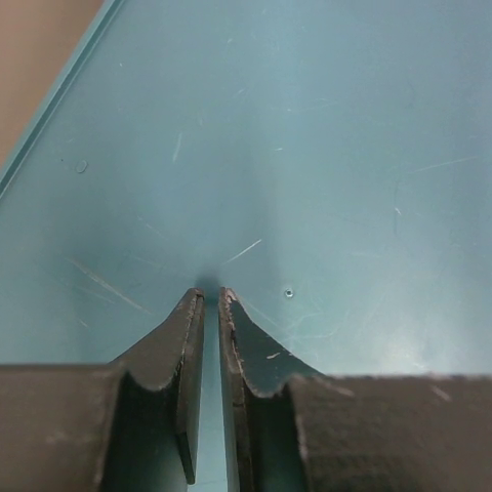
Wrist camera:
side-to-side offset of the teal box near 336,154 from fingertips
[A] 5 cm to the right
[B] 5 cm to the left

A

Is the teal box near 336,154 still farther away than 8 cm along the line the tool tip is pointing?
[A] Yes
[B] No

B

